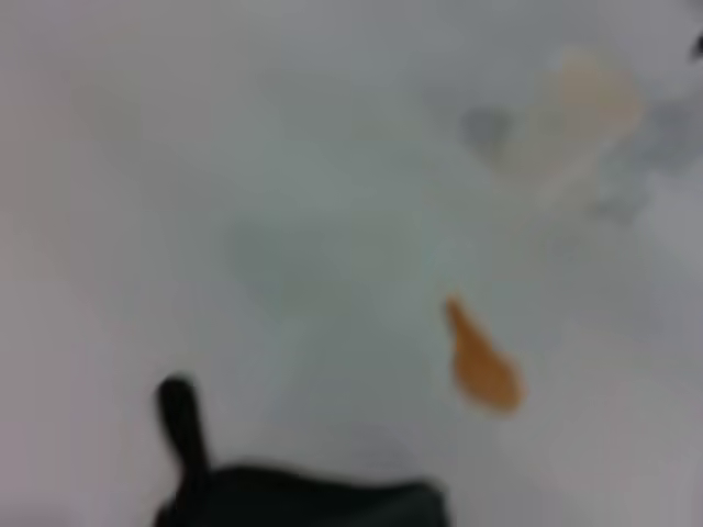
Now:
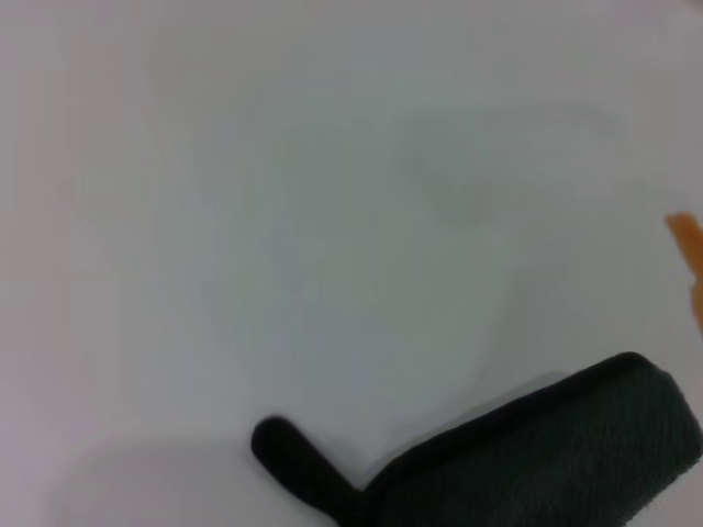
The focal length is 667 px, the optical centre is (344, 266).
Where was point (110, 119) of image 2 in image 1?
out of view
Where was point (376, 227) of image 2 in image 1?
[204, 271]
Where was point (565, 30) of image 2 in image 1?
[376, 159]
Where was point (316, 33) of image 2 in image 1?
[183, 109]
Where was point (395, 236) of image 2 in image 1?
[219, 281]
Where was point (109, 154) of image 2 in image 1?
out of view
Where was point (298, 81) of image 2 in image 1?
[160, 142]
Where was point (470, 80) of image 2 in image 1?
[300, 177]
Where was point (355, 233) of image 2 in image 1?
[185, 271]
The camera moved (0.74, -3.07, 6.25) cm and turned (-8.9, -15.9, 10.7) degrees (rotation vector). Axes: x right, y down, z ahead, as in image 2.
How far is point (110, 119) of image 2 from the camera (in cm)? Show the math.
Match in image 1: out of view, so can't triangulate
Depth by eye ≈ 30.9 cm
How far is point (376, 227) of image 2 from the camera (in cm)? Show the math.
Match in image 1: (204, 271)
Lens distortion: small
With the camera's turn undone = (204, 271) rotated by (8.9, 15.9, -10.7) degrees = (384, 176)
Parallax in y = 176 - 227 = -51 px
Pixels from centre = 176 - 266 = -90 px
Depth = (focal length * move down - pixels from centre * move ahead) / parallax = (667 * (-3.07) - (-90) * 6.25) / (-51) = (-2047.69 - (-562.5)) / (-51) = -1485.19 / (-51) = 29.1 cm
